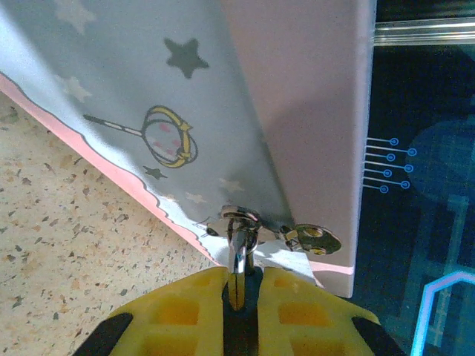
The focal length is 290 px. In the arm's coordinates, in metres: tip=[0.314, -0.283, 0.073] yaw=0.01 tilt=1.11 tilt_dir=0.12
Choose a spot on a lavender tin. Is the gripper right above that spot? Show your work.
Lavender tin: pixel (223, 111)
Going straight down, the gripper lands at: (110, 235)
Error right in the picture ~ -0.026 m (as if seen from straight overhead; perspective puts the point's pixel right of the landing spot)
Error up in the picture ~ 0.059 m
Picture right, in the arm's axes = (cos(yaw), sin(yaw)) = (cos(0.01), sin(0.01)) = (1.000, 0.010)
Picture up, in the arm's axes = (-sin(yaw), cos(yaw)) = (-0.010, 1.000)
Move = error right * picture right + error up * picture up = -0.026 * (1.000, 0.010) + 0.059 * (-0.010, 1.000) = (-0.027, 0.059) m
New position = tip + move = (0.314, -0.283) + (-0.027, 0.059) = (0.287, -0.224) m
Length of the move = sqrt((-0.027)**2 + 0.059**2) = 0.065 m
Lined up (within 0.02 m)? 0.065 >= 0.02, so no
